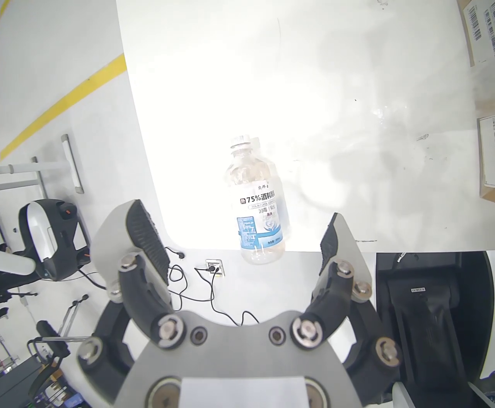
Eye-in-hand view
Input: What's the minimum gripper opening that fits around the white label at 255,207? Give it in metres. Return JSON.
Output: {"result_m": 0.057}
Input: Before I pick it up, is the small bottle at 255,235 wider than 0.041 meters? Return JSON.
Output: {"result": true}
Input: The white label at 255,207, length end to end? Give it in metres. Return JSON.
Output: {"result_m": 0.090}
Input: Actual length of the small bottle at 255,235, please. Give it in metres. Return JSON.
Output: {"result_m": 0.191}
